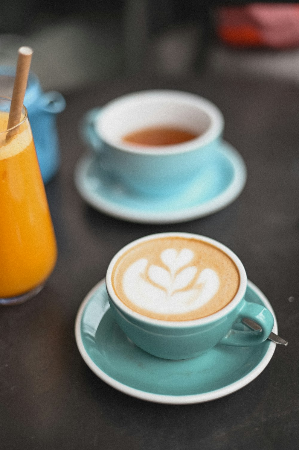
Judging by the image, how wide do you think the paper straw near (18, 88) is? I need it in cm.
0.8 cm

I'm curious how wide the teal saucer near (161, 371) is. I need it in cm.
13.6 cm

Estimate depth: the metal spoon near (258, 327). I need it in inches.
22.6 in

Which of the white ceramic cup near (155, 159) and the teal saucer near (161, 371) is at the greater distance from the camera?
the white ceramic cup

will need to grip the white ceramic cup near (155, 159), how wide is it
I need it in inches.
4.1 in

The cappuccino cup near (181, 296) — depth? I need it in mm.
556 mm

